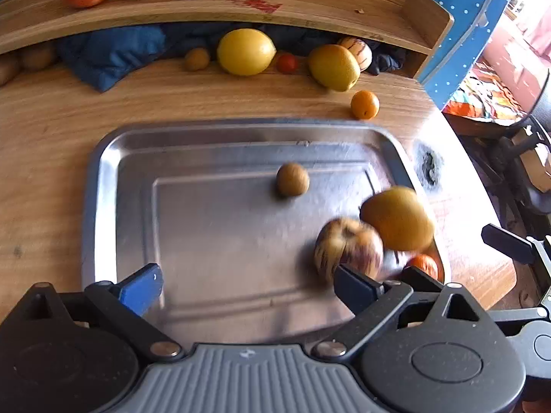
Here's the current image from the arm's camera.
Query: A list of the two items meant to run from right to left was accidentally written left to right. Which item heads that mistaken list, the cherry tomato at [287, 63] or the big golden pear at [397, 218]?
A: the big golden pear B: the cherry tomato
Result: B
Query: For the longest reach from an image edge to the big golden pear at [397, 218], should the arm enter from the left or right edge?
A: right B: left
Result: B
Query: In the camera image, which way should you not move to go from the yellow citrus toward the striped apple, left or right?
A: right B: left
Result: B
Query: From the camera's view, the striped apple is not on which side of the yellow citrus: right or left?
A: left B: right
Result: A
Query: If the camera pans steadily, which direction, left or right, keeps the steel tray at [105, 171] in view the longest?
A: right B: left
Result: B
